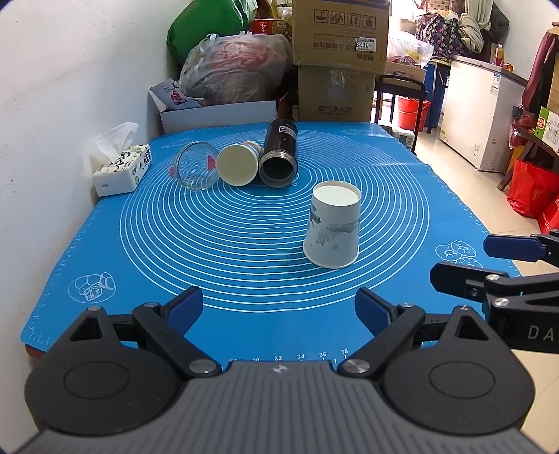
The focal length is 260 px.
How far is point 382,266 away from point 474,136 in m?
2.07

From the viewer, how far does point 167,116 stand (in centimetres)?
71.6

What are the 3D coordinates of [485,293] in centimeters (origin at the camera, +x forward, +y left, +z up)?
(9.4, -9.8, -3.1)

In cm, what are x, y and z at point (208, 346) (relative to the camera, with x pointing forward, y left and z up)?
(22.0, 6.8, -11.0)

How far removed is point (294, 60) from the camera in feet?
2.01

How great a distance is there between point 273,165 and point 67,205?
0.38 metres

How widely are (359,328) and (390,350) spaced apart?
18.2cm

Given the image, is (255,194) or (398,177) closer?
(255,194)

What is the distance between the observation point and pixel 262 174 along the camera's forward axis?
1.342 ft

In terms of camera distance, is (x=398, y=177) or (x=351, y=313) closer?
(x=351, y=313)

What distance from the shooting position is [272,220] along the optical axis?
364 mm

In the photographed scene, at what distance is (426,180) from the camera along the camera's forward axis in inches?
17.96

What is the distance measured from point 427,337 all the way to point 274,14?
57.24 inches

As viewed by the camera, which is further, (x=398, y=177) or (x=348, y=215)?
(x=398, y=177)

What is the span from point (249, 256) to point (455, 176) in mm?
1741

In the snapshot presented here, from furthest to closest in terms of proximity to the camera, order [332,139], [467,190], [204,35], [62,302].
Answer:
[467,190], [204,35], [332,139], [62,302]

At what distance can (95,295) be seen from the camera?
0.850ft

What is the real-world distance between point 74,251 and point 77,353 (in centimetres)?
37.8

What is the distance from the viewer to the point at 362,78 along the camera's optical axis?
696 millimetres

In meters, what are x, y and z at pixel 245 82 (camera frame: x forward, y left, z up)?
(0.704, 0.108, 0.444)

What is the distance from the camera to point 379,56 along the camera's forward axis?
577 mm

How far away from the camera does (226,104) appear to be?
70.2 centimetres

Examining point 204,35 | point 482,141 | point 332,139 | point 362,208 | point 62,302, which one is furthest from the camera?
point 482,141
